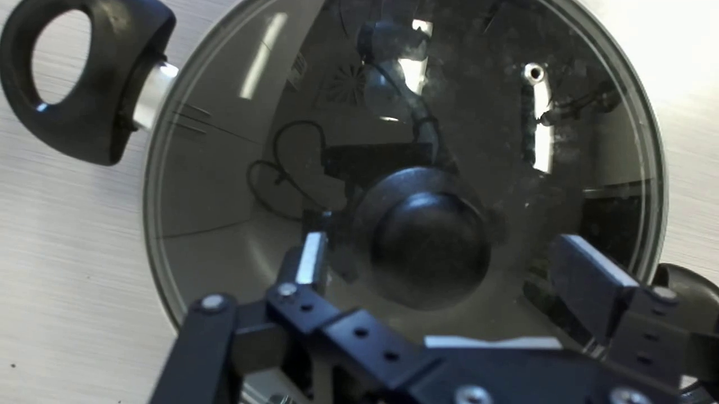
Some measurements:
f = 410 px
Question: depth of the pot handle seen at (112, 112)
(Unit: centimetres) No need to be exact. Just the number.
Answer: 19

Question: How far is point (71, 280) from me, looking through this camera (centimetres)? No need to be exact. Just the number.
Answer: 31

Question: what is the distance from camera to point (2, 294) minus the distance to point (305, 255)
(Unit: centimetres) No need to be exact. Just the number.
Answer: 17

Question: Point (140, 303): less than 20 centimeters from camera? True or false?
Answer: False.

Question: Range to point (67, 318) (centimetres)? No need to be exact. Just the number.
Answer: 31

